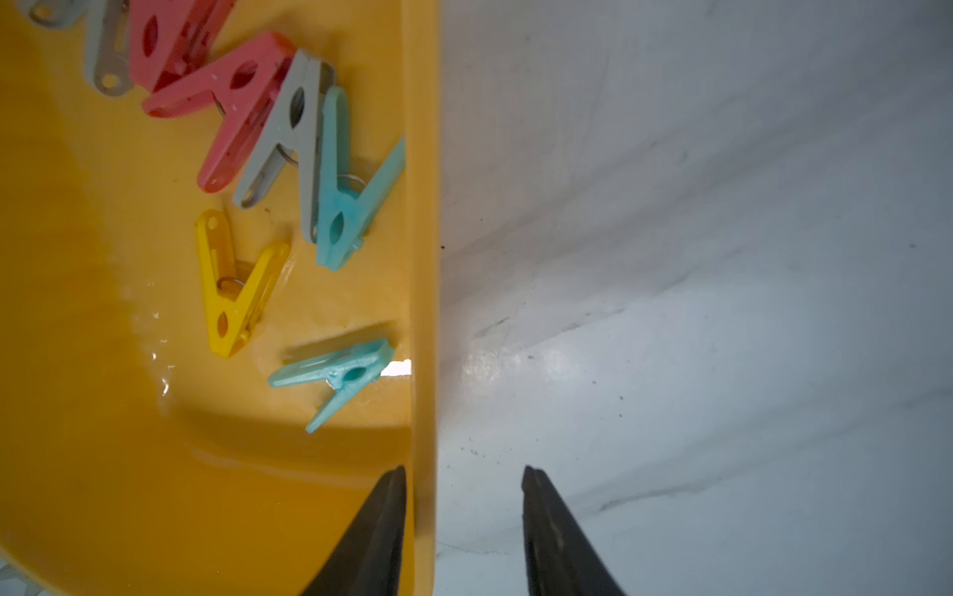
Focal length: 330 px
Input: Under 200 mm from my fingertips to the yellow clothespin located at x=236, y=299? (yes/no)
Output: Yes.
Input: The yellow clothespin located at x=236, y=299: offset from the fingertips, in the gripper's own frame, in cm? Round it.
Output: 9 cm to the left / 3 cm up / 5 cm forward.
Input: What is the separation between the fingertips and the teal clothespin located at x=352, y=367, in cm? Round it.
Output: 7 cm.
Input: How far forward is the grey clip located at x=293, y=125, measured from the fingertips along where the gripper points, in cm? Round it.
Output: 5 cm.
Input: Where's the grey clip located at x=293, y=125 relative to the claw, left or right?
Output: Left.
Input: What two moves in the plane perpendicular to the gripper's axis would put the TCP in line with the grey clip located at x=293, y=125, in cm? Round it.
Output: 6 cm to the left / 9 cm up.
